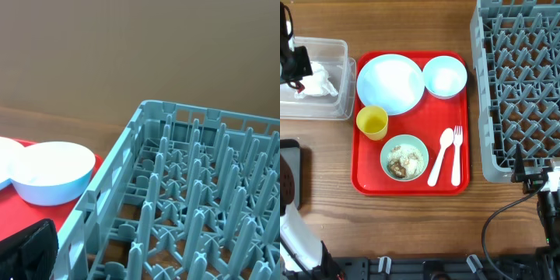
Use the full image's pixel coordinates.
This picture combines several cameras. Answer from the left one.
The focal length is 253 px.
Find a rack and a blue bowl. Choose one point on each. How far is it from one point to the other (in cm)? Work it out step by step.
Rack: pixel (258, 203), depth ~ 37.3 cm
Blue bowl: pixel (52, 173), depth ~ 36.8 cm
Offset across the image ~ 30.7 cm
Depth offset = 37.3 - 36.8 = 0.5 cm
Total distance = sqrt(offset across the image**2 + depth offset**2) = sqrt(30.7**2 + 0.5**2) = 30.7 cm
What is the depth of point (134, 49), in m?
0.570
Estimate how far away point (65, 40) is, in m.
0.572
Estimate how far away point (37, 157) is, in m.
0.387
